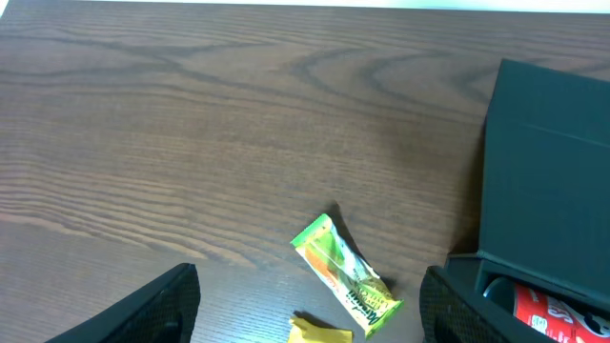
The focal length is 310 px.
how far to the can at 570,325 from the fingertips ~0.251 meters
